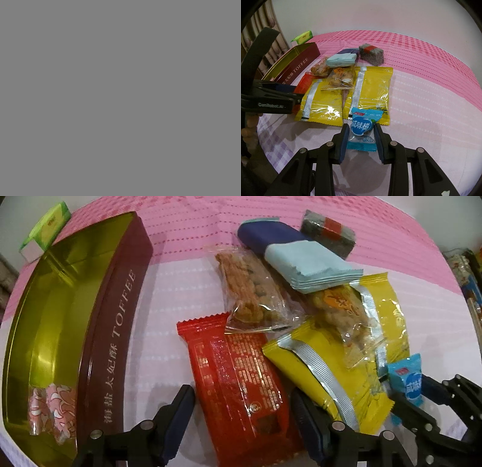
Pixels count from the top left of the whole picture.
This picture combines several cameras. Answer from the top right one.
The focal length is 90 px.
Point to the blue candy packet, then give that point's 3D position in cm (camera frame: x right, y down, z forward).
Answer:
[363, 128], at (0.3, 2.9, 10.3)

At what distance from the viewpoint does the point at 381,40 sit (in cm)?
27.6

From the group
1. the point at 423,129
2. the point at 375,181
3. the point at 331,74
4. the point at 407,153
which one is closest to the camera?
the point at 407,153

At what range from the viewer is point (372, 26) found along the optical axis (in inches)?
13.51

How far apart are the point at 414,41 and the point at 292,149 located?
509 millimetres

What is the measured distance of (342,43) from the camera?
29.1cm

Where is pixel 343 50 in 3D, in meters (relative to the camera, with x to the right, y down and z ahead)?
(-0.044, -0.134, 0.212)

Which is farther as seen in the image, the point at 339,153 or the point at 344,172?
the point at 344,172

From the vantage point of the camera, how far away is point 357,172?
3.79 inches

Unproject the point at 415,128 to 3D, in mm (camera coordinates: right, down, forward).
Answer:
(83, 39, 119)

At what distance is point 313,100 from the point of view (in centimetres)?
13.5

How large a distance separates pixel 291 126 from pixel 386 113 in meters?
0.172

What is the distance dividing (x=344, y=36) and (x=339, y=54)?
25.9 centimetres

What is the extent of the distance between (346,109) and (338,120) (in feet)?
0.078

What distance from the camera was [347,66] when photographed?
16.2cm

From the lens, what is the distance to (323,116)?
12.5cm

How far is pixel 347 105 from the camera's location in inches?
5.64

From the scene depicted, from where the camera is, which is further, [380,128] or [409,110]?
[409,110]
